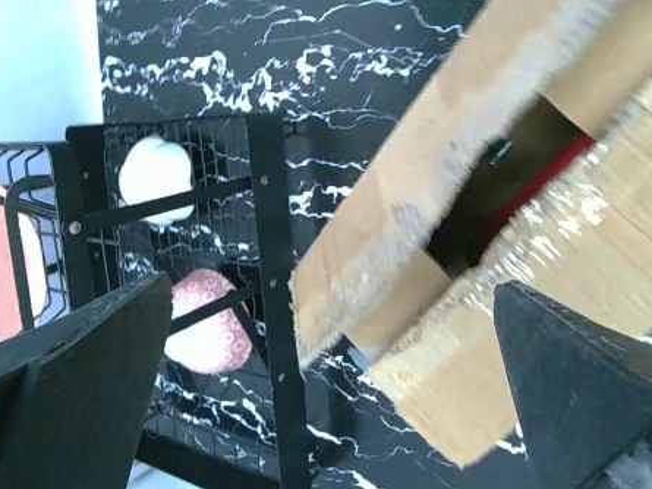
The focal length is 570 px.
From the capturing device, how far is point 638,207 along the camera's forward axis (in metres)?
0.231

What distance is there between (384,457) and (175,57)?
1.559 feet

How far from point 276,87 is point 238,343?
262 millimetres

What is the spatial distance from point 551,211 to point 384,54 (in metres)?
0.274

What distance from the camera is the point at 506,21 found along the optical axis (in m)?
0.234

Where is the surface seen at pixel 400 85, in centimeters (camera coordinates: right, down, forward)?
(6.3, -13.4, 47.2)

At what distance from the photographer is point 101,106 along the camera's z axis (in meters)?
0.714

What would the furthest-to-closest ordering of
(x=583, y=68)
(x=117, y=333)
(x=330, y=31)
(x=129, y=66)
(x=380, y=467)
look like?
(x=129, y=66) → (x=380, y=467) → (x=330, y=31) → (x=583, y=68) → (x=117, y=333)

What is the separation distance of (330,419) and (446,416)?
0.325 metres

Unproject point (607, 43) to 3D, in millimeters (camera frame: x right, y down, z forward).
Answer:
(114, -82, 224)

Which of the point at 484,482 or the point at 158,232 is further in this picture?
the point at 158,232

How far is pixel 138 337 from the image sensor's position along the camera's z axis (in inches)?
5.01

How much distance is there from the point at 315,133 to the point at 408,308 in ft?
0.889

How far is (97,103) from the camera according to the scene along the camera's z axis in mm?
716

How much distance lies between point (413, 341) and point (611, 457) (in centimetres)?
20.3

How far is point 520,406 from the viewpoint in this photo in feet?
0.434

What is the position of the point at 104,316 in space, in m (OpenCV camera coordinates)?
(-0.042, 0.014, 0.110)

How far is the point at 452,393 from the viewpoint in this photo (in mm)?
298

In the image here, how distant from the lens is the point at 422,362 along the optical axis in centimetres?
29.7

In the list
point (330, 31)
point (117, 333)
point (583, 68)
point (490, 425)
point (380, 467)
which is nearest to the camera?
point (117, 333)

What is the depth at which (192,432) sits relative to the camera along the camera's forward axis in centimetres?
75.8

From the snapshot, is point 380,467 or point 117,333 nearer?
point 117,333

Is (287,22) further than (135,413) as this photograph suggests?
Yes
